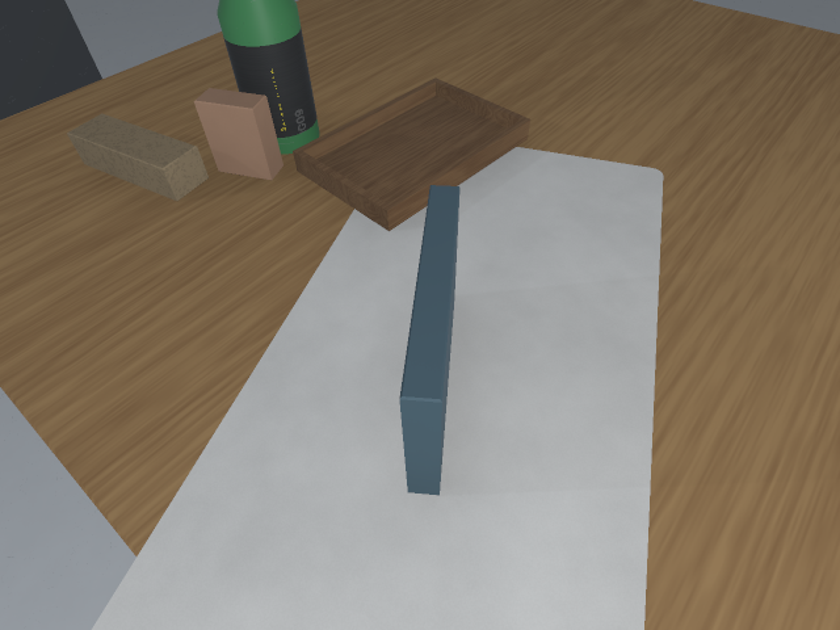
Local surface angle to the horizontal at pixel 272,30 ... 90 degrees
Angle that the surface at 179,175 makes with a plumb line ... 0 degrees
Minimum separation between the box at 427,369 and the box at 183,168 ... 8.4in
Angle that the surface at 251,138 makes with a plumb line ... 0 degrees
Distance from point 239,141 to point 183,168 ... 1.8in
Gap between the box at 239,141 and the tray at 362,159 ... 0.5in
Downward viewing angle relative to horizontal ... 50 degrees
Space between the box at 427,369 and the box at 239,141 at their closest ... 6.9in
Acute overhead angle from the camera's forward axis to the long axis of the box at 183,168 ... 60 degrees
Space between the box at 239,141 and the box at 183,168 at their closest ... 0.4in
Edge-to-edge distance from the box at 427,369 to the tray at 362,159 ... 2.7in
